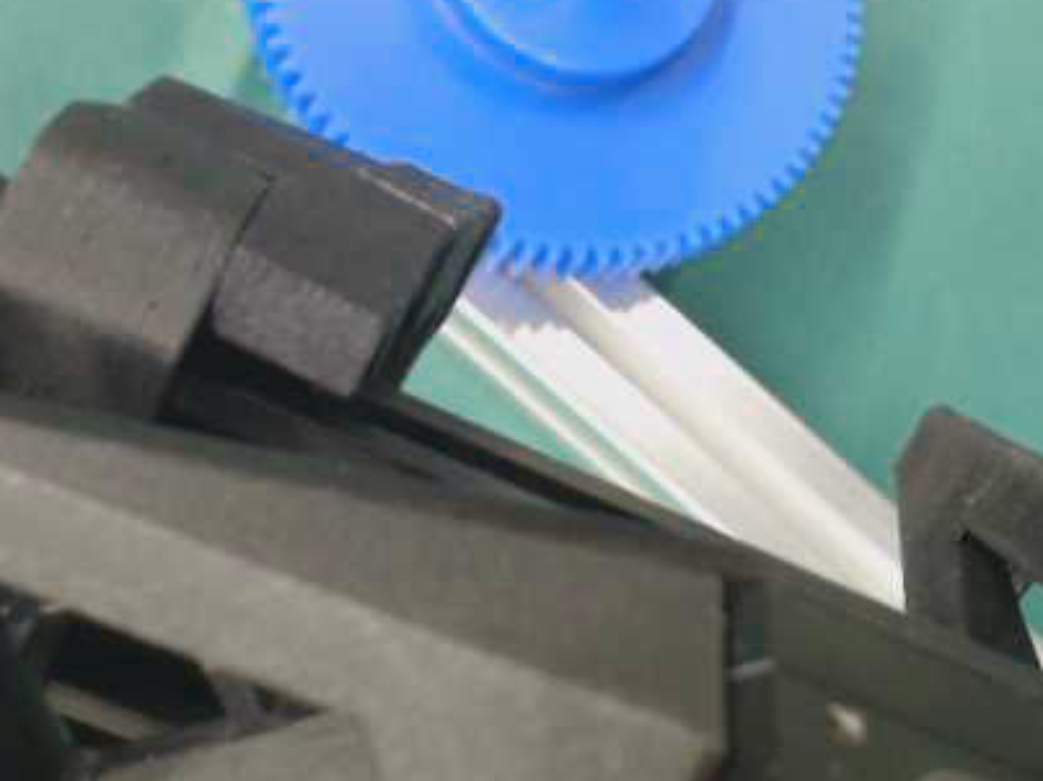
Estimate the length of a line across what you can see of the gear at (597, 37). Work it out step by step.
Physical span: about 11.6 cm
Opposite edges: (254, 37), (860, 37)
Span in the image = 860 - 254 = 606 px
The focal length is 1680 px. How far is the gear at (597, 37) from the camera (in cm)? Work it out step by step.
Depth = focal length * physical span / span in the image = 1680 * 11.6 / 606 = 32.2 cm
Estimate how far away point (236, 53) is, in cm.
32.9
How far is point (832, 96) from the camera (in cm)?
33.0
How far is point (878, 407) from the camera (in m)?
0.349
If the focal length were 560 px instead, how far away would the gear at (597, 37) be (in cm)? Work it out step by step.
Depth = focal length * physical span / span in the image = 560 * 11.6 / 606 = 10.7 cm
